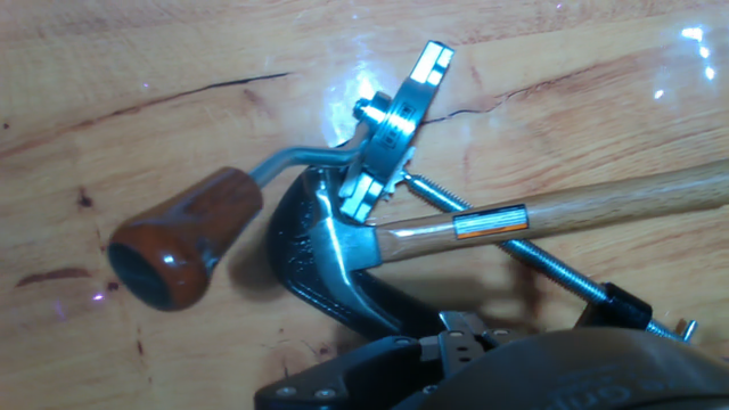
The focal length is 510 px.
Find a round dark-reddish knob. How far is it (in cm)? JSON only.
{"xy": [171, 244], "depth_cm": 19.6}
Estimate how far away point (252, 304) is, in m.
0.427
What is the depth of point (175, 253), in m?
0.195
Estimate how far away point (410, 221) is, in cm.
39.0
